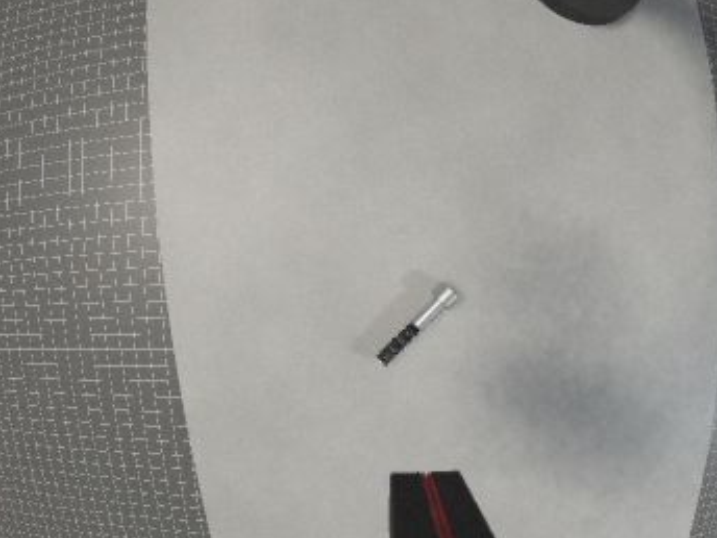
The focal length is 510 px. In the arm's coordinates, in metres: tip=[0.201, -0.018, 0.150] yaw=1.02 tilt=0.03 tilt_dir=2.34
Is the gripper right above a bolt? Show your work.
Bolt: pixel (419, 322)
Going straight down, the gripper lands at: (370, 326)
Offset right in the picture ≈ 0.027 m
Offset up in the picture ≈ 0.005 m
Picture right, in the arm's axes = (cos(yaw), sin(yaw)) = (cos(1.02), sin(1.02)) = (0.523, 0.852)
Picture up, in the arm's axes = (-sin(yaw), cos(yaw)) = (-0.852, 0.523)
Move = offset right * picture right + offset up * picture up = 0.027 * (0.523, 0.852) + 0.005 * (-0.852, 0.523) = (0.010, 0.026) m
Target = tip + move = (0.201, -0.018) + (0.010, 0.026) = (0.211, 0.008) m
Length of the move = sqrt(0.010^2 + 0.026^2) = 0.028 m
Lined up (within 0.02 m)? 0.028 >= 0.02, so no
